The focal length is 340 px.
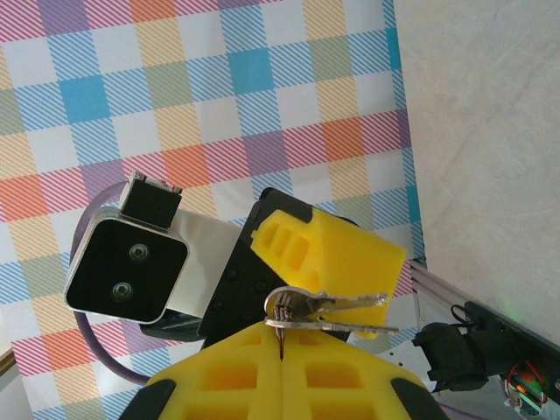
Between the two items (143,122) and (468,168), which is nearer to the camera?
(468,168)

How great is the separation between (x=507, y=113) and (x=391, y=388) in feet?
1.627

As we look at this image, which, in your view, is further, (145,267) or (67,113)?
(67,113)

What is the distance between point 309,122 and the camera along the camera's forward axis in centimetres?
75.5

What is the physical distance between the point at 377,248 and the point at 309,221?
0.076ft

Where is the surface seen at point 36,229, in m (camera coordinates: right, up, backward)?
(-0.515, -0.040, -0.732)

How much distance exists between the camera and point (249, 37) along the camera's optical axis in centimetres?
72.2

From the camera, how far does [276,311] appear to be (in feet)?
0.278

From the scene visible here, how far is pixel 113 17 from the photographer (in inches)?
27.23

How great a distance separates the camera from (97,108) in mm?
711

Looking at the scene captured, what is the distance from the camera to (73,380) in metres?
0.779

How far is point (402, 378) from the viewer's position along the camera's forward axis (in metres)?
0.063

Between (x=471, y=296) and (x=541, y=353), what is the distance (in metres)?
0.152

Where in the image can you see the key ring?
(281, 302)

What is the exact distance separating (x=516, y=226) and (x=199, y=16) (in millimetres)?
690

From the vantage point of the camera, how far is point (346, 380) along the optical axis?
0.072 m

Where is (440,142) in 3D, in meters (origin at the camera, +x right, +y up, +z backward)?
(0.290, 0.121, -0.602)

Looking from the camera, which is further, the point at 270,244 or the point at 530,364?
the point at 530,364
